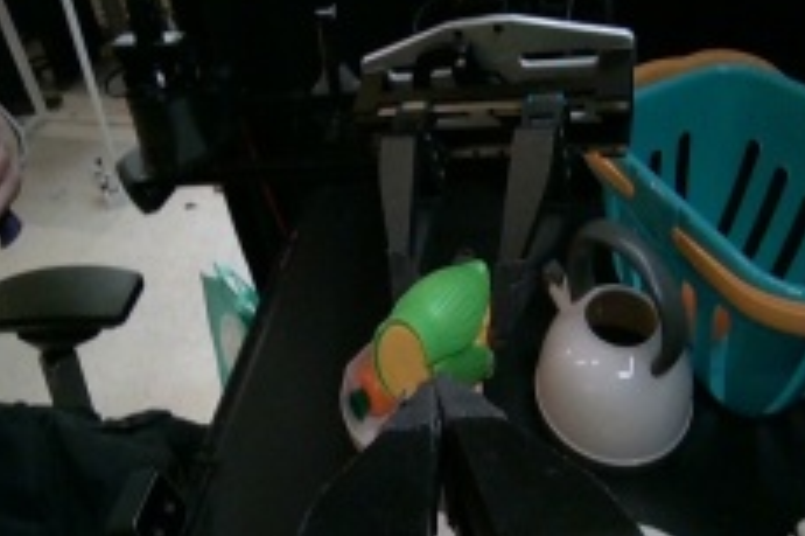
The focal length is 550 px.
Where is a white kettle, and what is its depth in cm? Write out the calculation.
Pixel: (614, 380)
Edges: (544, 343), (684, 343)
Apparent span = 684 - 544 = 140 px
Actual span ≈ 10.3 cm
Distance = focal length * actual span / apparent span = 550 * 10.3 / 140 = 40.5 cm
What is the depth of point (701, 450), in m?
0.41
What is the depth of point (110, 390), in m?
1.61
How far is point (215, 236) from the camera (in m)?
2.06
